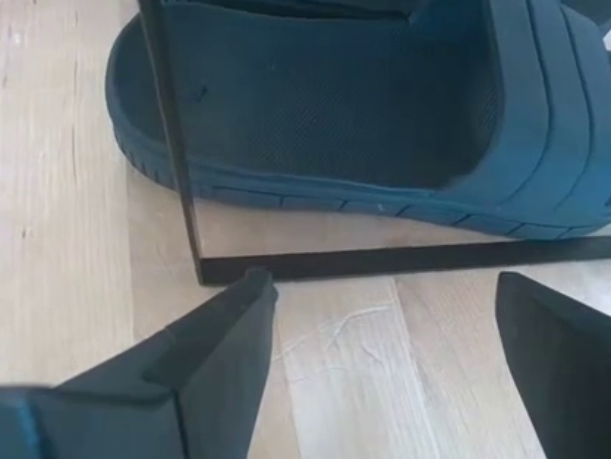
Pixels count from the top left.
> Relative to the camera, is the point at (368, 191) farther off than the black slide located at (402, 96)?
No.
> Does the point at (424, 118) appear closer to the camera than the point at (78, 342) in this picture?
No.
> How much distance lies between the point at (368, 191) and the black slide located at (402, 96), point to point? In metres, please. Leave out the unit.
0.058
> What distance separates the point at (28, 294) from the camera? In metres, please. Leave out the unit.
0.164
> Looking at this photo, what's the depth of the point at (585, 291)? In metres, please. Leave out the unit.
0.194
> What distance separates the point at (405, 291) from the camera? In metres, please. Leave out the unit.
0.183
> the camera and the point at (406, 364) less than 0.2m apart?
Yes.
